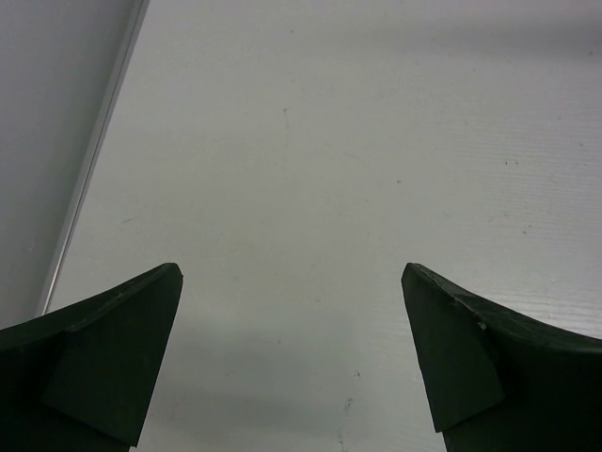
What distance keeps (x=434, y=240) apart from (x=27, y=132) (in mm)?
419

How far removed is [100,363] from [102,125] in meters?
0.352

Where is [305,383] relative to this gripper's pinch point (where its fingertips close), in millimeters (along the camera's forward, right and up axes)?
(114, 7, -93)

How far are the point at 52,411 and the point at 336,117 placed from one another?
0.300m

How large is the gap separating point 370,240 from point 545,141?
162 millimetres

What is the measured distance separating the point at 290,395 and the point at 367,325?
7.4 cm

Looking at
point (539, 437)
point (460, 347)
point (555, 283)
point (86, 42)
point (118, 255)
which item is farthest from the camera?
point (86, 42)

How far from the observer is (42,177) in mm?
401

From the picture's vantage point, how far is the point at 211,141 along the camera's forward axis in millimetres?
341

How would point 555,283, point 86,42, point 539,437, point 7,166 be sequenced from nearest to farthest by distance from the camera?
point 539,437 → point 555,283 → point 7,166 → point 86,42

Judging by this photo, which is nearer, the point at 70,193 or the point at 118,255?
the point at 118,255

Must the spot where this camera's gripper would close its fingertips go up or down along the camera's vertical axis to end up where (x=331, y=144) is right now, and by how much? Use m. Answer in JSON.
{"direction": "up", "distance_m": 0.092}

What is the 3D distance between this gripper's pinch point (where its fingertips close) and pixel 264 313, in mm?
144

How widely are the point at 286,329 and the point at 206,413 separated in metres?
0.084

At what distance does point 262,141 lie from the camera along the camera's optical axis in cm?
33.3

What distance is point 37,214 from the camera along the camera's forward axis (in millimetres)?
399

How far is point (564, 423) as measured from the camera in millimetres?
60

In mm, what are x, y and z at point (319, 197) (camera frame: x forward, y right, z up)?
(307, 13, 28)

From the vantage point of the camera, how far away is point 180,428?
26.6 centimetres

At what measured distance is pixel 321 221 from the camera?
300 millimetres

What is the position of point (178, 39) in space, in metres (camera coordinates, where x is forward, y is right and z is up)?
(0.390, -0.134, 0.205)

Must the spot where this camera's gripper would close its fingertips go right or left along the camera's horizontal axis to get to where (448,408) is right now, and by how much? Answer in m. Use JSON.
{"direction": "right", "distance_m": 0.047}

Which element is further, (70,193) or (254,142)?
(70,193)

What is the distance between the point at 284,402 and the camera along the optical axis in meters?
0.261

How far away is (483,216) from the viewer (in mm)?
281

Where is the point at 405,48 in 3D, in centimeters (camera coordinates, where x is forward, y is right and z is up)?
(33.9, 9.5, 17.0)
